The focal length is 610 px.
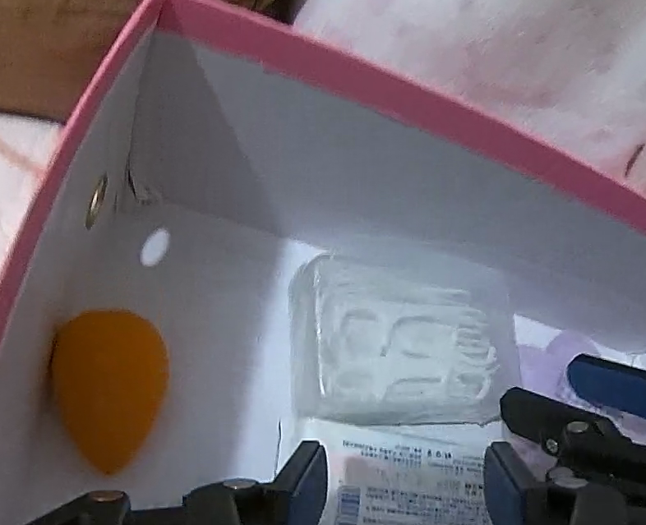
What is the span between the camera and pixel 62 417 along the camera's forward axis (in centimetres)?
18.1

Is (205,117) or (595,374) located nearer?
(205,117)

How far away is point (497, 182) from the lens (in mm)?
196

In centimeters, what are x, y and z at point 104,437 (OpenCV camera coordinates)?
(-7.2, 5.4, 18.4)

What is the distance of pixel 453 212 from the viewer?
0.217 meters

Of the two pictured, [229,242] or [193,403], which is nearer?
[193,403]

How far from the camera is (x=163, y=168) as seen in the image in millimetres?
222

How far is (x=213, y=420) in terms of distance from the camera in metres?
0.217

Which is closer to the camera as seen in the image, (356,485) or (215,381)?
(356,485)

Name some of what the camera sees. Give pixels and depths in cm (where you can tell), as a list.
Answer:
- orange sponge (107, 394): 18.1 cm
- clear packet (403, 347)

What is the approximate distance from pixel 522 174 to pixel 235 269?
0.382 feet

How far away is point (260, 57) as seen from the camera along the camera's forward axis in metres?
0.165

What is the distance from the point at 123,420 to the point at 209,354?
0.049 metres

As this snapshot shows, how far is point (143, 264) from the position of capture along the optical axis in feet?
0.754

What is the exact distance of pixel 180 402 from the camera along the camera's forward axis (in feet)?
0.704

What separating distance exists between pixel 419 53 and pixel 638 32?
0.082m

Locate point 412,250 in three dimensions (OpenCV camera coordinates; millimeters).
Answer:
(36, -5, 248)

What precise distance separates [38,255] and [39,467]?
0.093m
